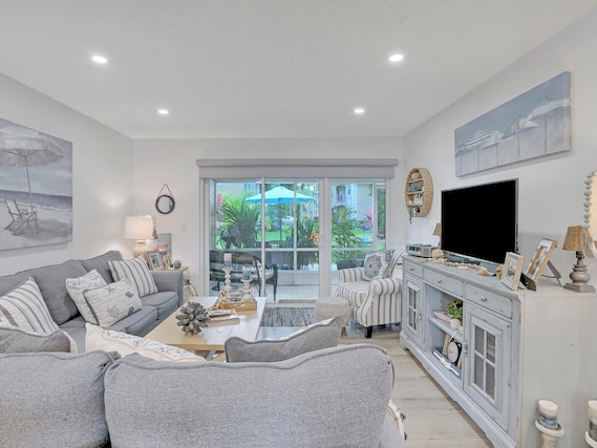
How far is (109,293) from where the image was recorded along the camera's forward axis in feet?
8.54

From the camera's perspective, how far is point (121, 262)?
3267mm

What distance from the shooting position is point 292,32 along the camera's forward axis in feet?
6.34

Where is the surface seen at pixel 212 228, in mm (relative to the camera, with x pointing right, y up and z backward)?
(-1281, -62, -4711)

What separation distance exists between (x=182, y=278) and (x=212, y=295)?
1.04 meters

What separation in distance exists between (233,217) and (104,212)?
65.5 inches

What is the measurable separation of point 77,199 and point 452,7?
12.0 ft

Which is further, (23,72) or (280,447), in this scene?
(23,72)

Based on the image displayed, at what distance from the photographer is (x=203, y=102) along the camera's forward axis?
3.09m

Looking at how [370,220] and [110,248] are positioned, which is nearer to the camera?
[110,248]

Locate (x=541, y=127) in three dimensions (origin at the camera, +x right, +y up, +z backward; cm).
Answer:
(156, 62, -210)

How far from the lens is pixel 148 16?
1.75m

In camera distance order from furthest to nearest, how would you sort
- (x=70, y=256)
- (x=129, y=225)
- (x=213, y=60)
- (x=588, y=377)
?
(x=129, y=225)
(x=70, y=256)
(x=213, y=60)
(x=588, y=377)

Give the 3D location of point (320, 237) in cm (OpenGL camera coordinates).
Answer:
(31, -20, -465)

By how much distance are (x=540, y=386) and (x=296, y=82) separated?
8.39ft

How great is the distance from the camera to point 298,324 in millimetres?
3910

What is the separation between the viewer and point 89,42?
200cm

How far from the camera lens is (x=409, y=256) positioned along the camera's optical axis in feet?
10.8

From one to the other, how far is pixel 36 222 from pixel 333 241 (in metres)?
3.42

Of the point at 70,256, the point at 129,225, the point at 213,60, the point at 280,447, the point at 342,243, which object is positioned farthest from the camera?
the point at 342,243

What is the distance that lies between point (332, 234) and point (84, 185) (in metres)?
3.15

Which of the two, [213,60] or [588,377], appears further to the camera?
[213,60]

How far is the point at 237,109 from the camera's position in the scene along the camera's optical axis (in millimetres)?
3307
